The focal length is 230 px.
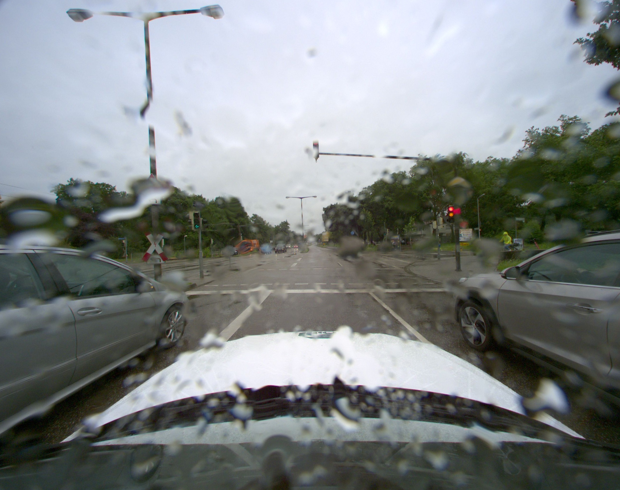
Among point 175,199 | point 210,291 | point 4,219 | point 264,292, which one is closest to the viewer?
point 264,292

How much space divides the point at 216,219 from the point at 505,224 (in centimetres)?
6687

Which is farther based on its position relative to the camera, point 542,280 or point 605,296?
point 542,280

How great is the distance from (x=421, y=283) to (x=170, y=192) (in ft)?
33.0

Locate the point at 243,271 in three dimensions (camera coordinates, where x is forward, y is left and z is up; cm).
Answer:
(1352, 413, -160)

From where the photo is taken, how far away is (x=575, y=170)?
112ft

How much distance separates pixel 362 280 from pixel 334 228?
173 ft

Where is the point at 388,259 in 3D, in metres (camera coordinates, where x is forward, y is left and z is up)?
(19.16, -6.14, -1.32)

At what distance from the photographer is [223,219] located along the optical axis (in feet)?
244

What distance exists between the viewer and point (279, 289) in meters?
7.81

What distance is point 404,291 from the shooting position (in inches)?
288

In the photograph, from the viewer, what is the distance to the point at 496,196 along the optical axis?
35.9 meters

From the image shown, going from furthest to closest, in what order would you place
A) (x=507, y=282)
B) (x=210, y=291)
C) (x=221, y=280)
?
(x=221, y=280), (x=210, y=291), (x=507, y=282)

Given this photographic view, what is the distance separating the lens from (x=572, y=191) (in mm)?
33989

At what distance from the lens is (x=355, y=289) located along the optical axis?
7.82 meters

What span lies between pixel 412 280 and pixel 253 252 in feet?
149

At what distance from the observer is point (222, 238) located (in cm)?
7416

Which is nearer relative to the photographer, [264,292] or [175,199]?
[264,292]

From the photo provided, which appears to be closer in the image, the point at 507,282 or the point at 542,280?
the point at 542,280

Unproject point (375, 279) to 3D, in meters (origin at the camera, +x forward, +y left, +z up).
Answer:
(9.98, -2.61, -1.51)

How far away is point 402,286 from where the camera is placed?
806 centimetres

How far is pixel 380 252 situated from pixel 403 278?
23806 millimetres

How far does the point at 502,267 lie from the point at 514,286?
23 centimetres
